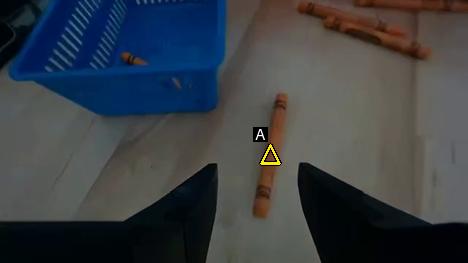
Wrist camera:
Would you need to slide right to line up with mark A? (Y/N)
Y
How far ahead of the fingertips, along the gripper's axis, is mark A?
3.4 cm or so.
